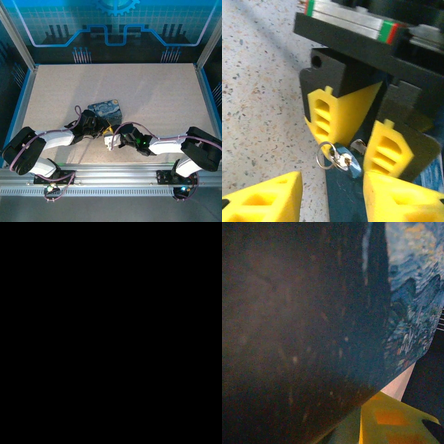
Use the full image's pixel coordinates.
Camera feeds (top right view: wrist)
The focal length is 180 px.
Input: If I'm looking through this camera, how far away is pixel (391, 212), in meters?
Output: Roughly 0.056 m.
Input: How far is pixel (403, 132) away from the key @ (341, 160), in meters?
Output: ~0.056 m
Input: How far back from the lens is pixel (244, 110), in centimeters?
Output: Pixel (244, 110) sits about 13.0 cm away.
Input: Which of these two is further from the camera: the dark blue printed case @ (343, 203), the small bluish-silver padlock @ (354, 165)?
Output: The dark blue printed case is deeper.
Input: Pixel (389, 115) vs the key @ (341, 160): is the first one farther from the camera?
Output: no
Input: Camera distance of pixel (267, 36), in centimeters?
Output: Close to 15.3 cm.
